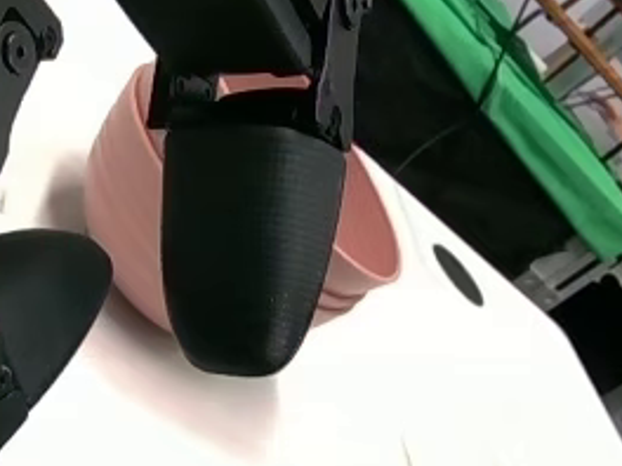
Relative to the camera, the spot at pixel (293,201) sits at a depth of 0.147 meters.
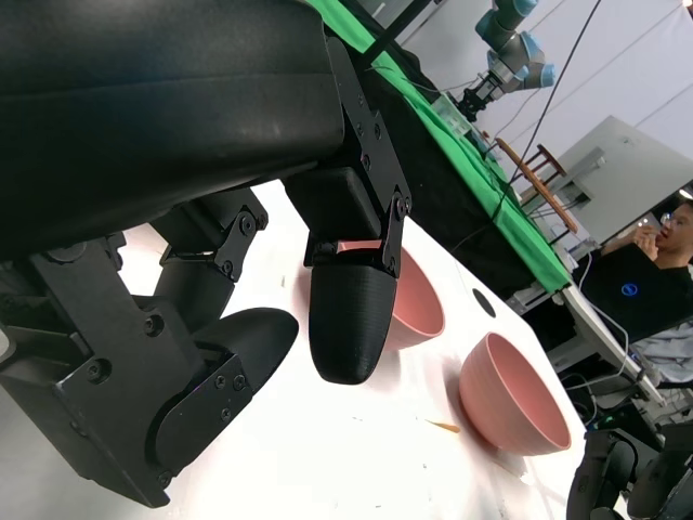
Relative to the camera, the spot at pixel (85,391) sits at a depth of 0.072 meters.
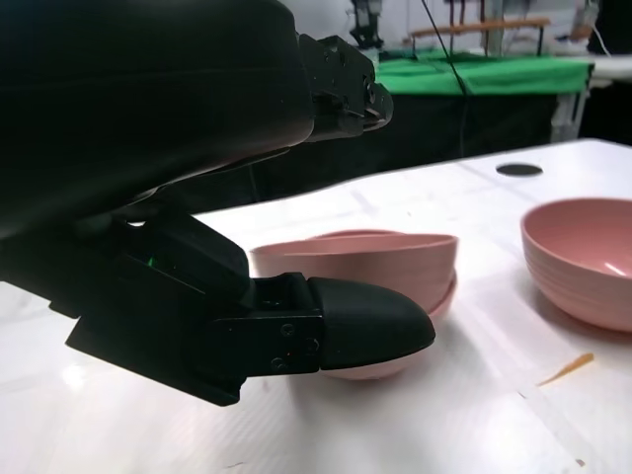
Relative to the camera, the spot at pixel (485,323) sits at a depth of 0.276 meters.
